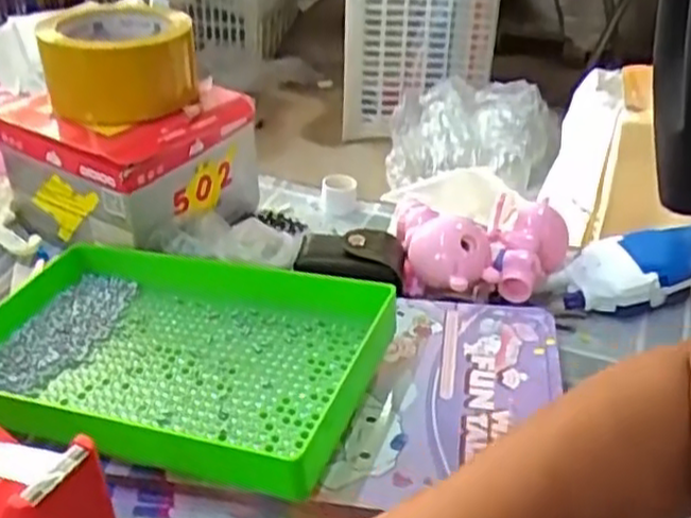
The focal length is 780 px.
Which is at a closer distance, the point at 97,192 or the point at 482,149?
the point at 97,192

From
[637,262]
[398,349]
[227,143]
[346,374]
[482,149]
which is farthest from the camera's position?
[482,149]

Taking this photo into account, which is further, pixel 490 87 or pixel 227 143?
pixel 490 87

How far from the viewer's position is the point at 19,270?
1.969ft

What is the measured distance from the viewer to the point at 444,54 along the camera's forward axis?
8.683 feet

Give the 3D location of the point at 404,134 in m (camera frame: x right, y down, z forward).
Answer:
(0.192, -0.402, 2.511)

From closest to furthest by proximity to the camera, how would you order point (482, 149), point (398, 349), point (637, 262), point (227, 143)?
point (398, 349)
point (637, 262)
point (227, 143)
point (482, 149)

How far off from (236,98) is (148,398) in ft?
0.910

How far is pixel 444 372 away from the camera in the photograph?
49.1cm

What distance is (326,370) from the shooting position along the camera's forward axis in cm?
46.4

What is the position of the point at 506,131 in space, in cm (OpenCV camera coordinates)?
(48.5, -38.5, 233.2)

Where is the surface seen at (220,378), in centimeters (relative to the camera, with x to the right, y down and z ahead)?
(-7.4, 7.1, 46.9)

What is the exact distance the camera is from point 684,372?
1.166 ft

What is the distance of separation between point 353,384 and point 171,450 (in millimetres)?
119

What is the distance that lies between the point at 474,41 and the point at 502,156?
573mm

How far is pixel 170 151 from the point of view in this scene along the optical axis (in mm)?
579

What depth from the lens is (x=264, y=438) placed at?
0.421m

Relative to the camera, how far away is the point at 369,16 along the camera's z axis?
2.717m

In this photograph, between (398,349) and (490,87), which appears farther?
(490,87)

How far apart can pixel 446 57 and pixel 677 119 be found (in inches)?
87.21

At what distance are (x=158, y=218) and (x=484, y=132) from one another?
74.81 inches

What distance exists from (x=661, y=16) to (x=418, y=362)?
253mm

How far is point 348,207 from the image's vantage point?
678 mm
